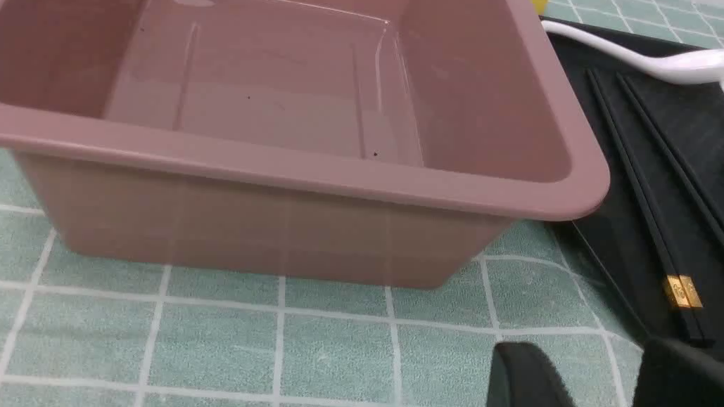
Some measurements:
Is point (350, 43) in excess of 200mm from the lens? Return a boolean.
True

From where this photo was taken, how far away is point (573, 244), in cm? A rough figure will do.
33cm

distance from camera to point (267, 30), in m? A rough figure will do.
0.41m

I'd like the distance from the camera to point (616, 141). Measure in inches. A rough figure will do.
16in

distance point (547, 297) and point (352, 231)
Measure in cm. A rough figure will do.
12cm

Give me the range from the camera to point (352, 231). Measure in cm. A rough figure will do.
23cm

